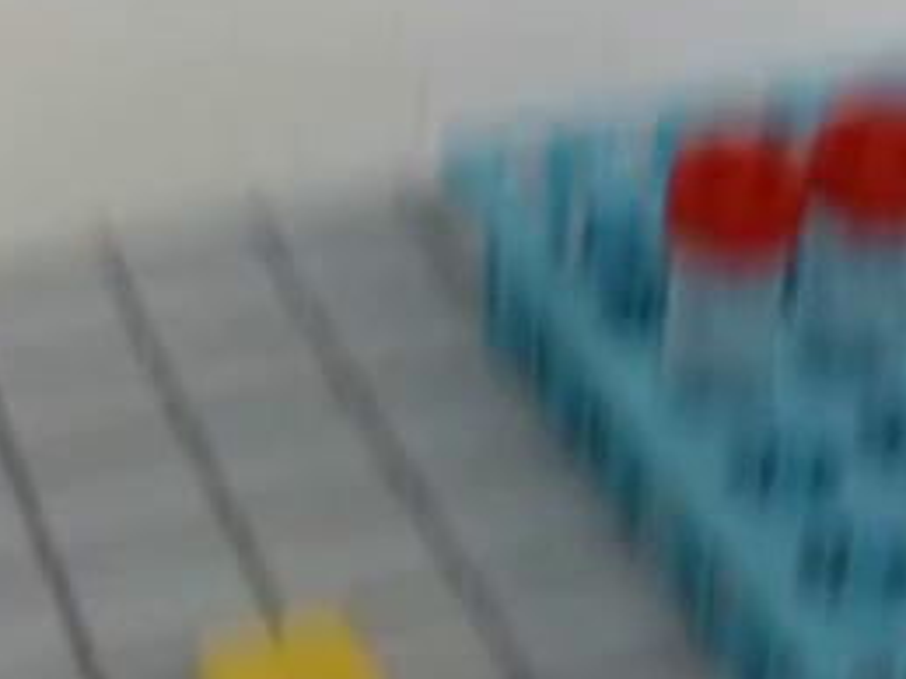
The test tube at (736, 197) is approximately 0.028m in width.
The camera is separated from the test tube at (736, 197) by 0.530m.
